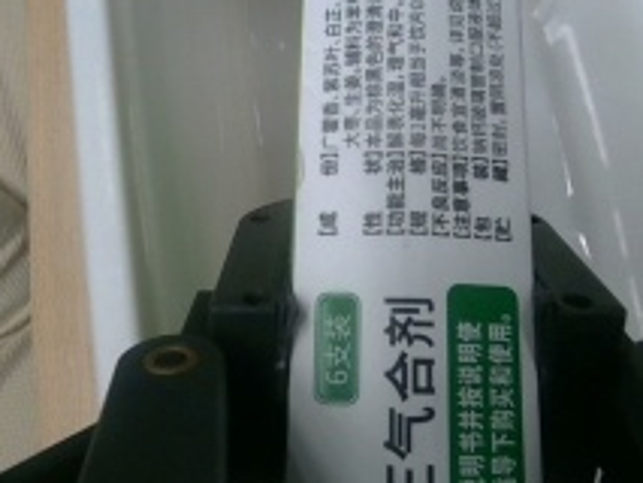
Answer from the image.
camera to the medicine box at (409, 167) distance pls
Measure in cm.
around 8.1 cm
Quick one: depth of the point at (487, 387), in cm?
around 7.5 cm
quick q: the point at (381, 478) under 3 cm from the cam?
no
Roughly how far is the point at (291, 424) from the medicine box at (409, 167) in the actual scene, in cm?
around 3.4 cm
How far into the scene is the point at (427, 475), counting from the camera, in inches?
around 2.9 in
